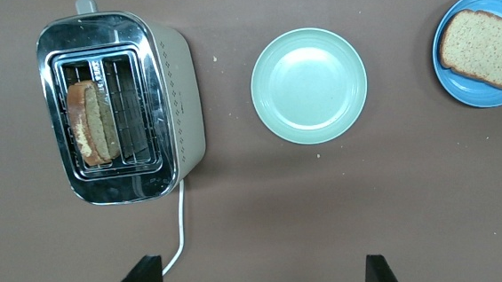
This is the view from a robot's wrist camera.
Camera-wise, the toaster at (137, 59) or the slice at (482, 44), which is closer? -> The toaster
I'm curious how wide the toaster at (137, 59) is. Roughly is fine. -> Approx. 21 centimeters
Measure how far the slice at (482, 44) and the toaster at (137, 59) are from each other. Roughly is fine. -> Approx. 54 centimeters
